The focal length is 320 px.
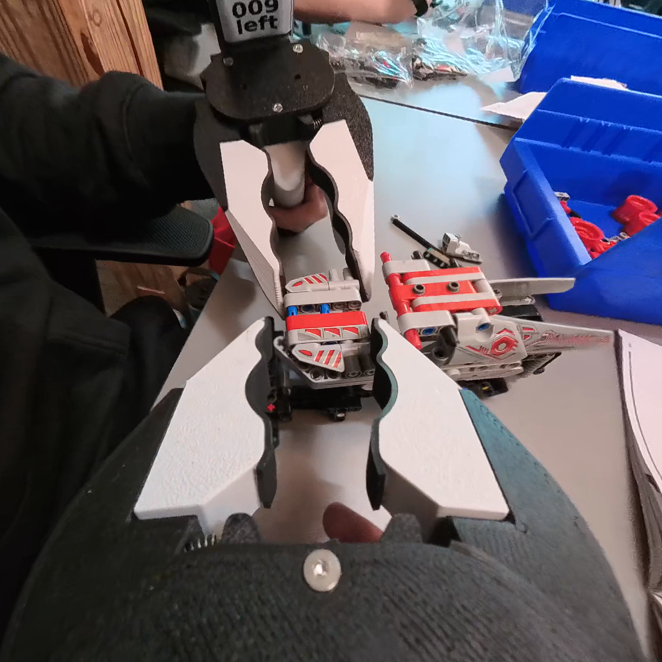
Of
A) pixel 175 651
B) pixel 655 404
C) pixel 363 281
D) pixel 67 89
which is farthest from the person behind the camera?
pixel 67 89

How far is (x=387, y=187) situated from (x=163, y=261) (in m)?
0.251

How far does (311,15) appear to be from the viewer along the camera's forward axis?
2.379 feet

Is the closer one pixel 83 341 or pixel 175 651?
pixel 175 651

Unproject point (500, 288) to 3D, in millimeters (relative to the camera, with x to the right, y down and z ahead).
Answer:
(91, -22, 176)

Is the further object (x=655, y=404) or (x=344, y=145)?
(x=655, y=404)

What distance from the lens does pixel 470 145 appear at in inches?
18.02

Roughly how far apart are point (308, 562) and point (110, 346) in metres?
0.247

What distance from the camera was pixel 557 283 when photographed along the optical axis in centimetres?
17.3

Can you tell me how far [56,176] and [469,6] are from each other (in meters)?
0.713

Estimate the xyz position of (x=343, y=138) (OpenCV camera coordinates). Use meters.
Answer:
(0.007, -0.106, 0.184)

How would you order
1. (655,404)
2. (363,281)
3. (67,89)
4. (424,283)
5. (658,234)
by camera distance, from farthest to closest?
1. (67,89)
2. (655,404)
3. (658,234)
4. (363,281)
5. (424,283)

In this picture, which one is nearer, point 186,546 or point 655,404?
point 186,546

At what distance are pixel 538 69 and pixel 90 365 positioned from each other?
2.591ft

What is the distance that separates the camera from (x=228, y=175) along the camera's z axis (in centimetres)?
17.6

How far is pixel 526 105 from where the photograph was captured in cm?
47.5

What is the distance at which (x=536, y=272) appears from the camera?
1.019 feet

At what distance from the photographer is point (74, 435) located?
19.7cm

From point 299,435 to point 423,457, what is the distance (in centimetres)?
12.7

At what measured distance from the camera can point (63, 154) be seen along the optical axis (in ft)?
0.853

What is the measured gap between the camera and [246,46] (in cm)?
19.1

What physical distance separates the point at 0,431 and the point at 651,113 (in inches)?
22.86

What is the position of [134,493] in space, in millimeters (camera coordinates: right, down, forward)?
(-40, 33, 61)
